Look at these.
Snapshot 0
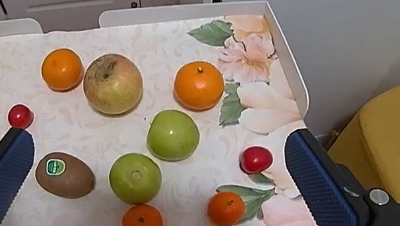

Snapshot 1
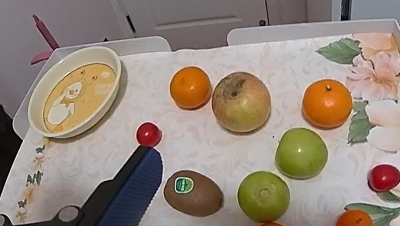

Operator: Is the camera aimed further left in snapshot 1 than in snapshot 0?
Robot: yes
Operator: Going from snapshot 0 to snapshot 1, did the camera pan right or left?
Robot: left
